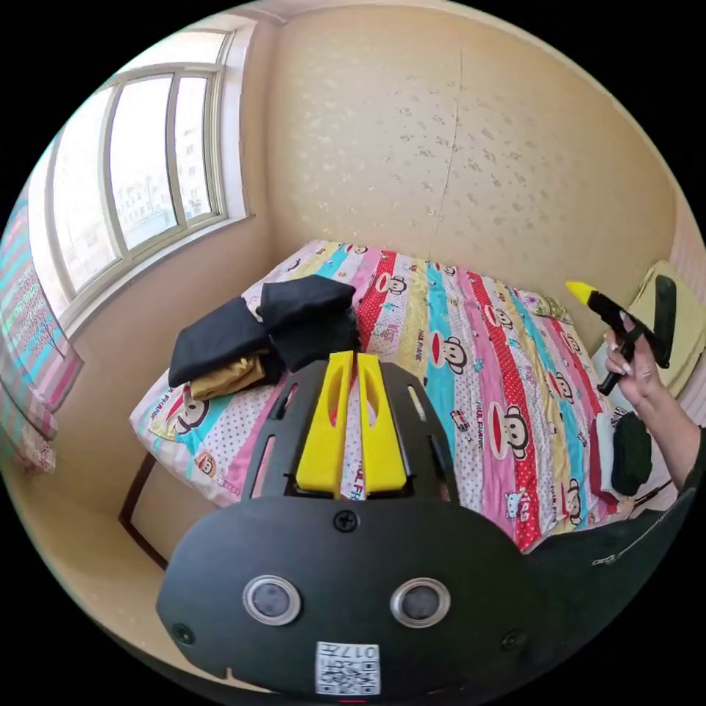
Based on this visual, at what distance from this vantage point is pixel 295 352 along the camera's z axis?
505mm

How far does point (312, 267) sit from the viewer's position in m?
1.041

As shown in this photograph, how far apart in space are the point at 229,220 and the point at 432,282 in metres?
1.295

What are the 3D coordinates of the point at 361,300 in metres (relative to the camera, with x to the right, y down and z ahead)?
(0.019, -0.254, 0.855)

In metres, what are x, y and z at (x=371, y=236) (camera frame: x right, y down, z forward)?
(0.094, -0.826, 1.238)

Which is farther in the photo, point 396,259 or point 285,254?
point 285,254

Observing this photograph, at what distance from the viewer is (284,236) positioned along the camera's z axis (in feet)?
4.462

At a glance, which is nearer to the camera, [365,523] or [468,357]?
[365,523]

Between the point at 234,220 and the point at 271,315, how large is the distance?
993 millimetres

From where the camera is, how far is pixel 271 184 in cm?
106.5

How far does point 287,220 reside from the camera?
1259 millimetres

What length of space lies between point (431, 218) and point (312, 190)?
790mm

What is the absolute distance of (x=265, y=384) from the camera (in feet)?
1.777

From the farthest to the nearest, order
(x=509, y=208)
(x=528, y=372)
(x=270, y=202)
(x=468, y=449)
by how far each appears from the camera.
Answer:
(x=270, y=202)
(x=509, y=208)
(x=528, y=372)
(x=468, y=449)

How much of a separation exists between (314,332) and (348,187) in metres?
1.119

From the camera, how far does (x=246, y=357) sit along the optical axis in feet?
1.622

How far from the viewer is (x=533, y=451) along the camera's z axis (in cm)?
44.8

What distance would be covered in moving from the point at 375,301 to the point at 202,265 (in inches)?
39.26

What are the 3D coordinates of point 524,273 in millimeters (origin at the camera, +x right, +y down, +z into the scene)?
(1151, -593, 1068)

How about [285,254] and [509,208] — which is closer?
[509,208]

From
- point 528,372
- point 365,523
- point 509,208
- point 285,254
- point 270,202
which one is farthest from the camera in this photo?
point 285,254

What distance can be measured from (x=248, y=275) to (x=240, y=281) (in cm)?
8.1

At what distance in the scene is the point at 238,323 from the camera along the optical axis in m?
0.535
